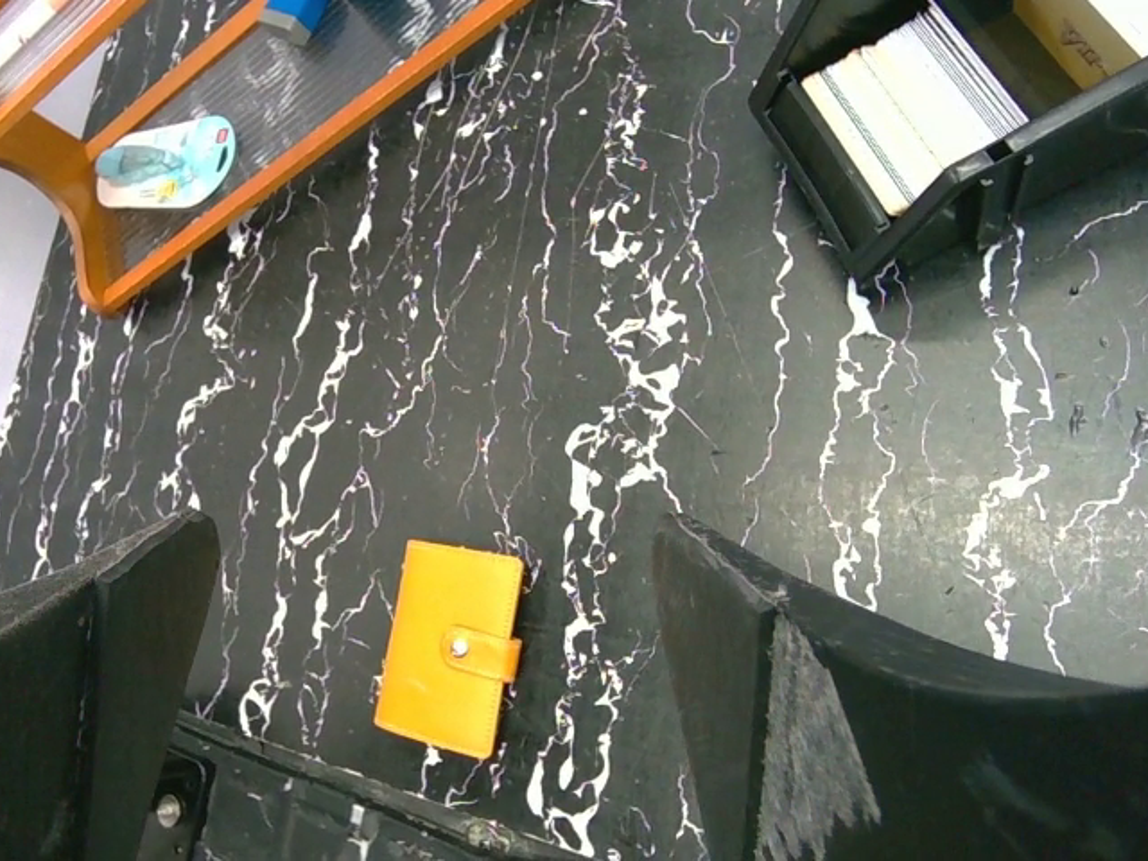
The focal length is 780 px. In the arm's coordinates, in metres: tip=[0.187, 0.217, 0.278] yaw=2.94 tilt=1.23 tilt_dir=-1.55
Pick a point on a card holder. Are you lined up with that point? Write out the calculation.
Card holder: pixel (454, 650)
Where the gripper would land if lowered straight down: (736, 614)
Offset right in the picture ≈ -0.141 m
Offset up in the picture ≈ -0.015 m
Picture right, in the arm's axes = (cos(yaw), sin(yaw)) = (cos(2.94), sin(2.94)) = (-0.980, 0.200)
Picture up, in the arm's axes = (-sin(yaw), cos(yaw)) = (-0.200, -0.980)
Move = offset right × picture right + offset up × picture up = -0.141 × (-0.980, 0.200) + (-0.015) × (-0.200, -0.980) = (0.141, -0.013) m
New position = tip + move = (0.187, 0.217) + (0.141, -0.013) = (0.328, 0.204) m
Length of the move = √(0.141² + (-0.013)²) = 0.142 m
Lined up (within 0.02 m)? 0.142 ≥ 0.02, so no
